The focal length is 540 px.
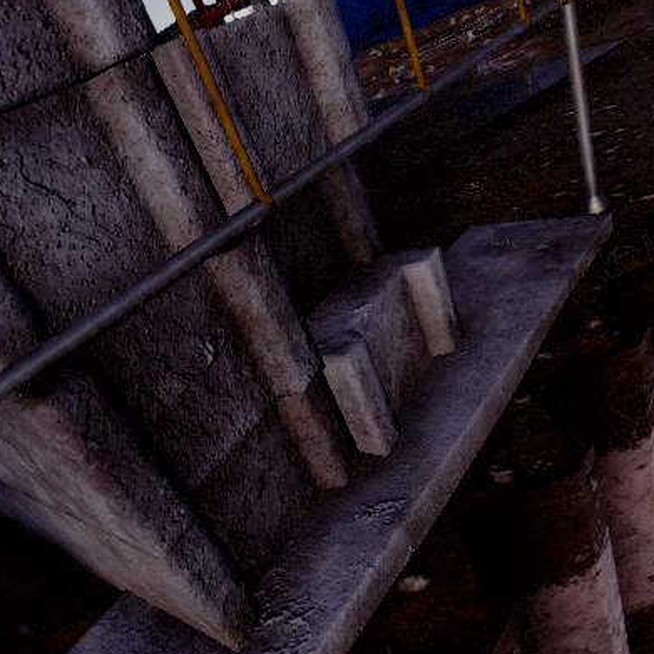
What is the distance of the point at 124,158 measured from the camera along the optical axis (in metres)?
1.06

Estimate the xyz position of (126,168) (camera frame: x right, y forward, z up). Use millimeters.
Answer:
(-403, 1064, 312)

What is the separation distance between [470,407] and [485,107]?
3622 millimetres

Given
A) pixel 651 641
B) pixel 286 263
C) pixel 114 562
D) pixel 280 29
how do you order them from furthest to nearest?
pixel 651 641, pixel 286 263, pixel 280 29, pixel 114 562

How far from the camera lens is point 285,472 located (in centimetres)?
132

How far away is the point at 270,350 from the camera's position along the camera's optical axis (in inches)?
47.4

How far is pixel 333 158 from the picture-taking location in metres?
1.15

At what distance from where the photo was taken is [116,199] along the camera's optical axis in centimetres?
104

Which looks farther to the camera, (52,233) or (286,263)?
(286,263)

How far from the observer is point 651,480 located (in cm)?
179

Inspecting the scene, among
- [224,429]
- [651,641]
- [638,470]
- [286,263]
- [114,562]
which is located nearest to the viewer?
[224,429]

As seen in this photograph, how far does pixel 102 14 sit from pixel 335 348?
848 mm

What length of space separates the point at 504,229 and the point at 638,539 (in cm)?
132

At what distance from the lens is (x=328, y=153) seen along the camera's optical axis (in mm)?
1155

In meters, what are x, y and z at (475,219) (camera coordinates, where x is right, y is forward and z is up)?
(0.73, 2.74, 0.52)

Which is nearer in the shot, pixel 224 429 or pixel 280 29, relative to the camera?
pixel 224 429

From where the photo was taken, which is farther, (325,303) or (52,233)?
(325,303)

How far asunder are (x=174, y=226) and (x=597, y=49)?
4.78m

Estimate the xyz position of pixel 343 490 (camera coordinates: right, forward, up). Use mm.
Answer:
(41, 1411, -442)

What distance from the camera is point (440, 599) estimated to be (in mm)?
1166

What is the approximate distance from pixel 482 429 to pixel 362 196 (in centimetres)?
80

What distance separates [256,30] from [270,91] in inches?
5.1

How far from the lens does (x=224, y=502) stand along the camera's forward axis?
3.82ft
